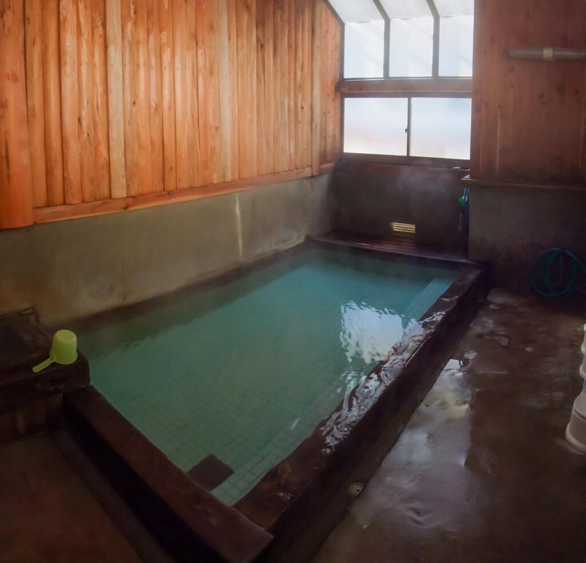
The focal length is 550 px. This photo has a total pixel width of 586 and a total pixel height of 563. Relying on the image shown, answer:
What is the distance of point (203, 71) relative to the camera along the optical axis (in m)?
4.87

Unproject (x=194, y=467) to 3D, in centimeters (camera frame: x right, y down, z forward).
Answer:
(-50, 94, 277)

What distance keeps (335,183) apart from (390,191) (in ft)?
2.54

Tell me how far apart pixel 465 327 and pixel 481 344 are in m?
0.42

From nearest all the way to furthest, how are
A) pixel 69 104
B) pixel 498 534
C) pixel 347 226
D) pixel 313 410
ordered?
pixel 498 534 < pixel 313 410 < pixel 69 104 < pixel 347 226

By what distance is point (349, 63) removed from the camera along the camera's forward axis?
6.94 metres

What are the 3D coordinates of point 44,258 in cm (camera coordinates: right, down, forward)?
(-177, -17, 390)

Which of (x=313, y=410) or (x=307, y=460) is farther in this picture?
(x=313, y=410)

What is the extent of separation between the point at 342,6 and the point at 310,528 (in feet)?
19.9

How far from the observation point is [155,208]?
4688 mm

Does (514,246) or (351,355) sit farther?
(514,246)

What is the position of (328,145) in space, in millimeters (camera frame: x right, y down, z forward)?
(461, -1758, 7039)

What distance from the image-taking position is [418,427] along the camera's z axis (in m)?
2.98

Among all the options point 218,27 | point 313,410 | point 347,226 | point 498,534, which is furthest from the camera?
point 347,226

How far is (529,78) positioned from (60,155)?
3861mm

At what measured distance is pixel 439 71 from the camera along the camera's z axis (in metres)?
6.30

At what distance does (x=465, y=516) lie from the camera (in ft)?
7.57

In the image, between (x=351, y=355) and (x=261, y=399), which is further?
(x=351, y=355)

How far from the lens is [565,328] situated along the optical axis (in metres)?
4.12

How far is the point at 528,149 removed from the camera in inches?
189

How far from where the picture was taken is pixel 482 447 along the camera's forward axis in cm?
277

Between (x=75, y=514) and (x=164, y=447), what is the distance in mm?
592

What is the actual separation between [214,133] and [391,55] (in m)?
2.75
